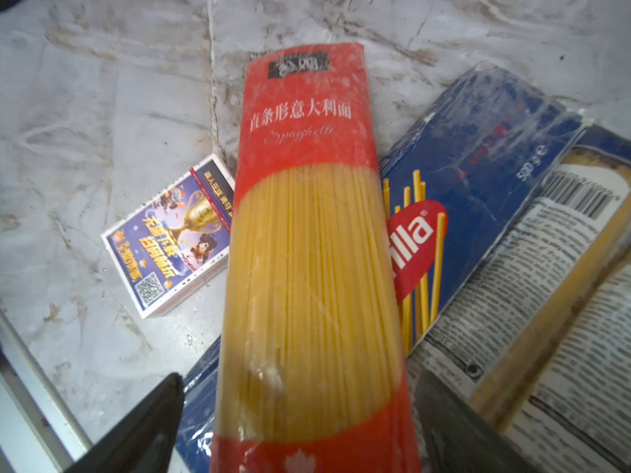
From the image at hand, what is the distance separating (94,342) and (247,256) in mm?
132

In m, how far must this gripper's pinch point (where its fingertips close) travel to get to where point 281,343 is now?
0.017

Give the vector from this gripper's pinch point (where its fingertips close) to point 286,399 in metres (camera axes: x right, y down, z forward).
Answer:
(-0.004, 0.008, 0.005)

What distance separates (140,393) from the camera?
0.160 meters

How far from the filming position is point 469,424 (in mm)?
71

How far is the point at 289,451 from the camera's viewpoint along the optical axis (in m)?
0.094

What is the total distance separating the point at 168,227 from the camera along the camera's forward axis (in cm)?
16.1

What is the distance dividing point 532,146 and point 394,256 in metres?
0.093

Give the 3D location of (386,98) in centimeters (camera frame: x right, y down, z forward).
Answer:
(5.1, -9.5, 19.8)

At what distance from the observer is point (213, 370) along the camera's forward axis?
0.133 m

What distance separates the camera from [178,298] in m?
0.162

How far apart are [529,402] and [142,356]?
0.205m

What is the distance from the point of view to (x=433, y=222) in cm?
14.2

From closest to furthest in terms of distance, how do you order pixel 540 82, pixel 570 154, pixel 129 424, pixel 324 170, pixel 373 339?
pixel 129 424
pixel 373 339
pixel 324 170
pixel 570 154
pixel 540 82

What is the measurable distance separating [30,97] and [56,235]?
0.122 m

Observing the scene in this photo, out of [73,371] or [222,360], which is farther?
[73,371]

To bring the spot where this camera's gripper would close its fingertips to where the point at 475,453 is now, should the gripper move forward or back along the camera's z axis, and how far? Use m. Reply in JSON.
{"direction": "back", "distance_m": 0.028}

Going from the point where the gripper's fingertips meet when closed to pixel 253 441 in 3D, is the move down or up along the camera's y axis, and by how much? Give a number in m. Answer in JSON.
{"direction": "down", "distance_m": 0.020}

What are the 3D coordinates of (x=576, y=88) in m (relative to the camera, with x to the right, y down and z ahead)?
(0.181, -0.097, 0.197)

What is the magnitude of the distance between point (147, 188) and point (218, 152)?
0.057 m

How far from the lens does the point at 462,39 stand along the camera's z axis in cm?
20.7

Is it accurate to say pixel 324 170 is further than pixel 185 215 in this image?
No

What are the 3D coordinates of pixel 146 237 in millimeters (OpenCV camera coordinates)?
(-106, 0, 160)

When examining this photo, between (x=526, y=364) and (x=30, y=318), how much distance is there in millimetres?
292

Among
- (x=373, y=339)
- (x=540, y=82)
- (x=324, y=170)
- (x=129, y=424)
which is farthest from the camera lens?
(x=540, y=82)

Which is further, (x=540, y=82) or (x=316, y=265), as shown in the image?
(x=540, y=82)

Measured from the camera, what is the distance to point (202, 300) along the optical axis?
0.170 m
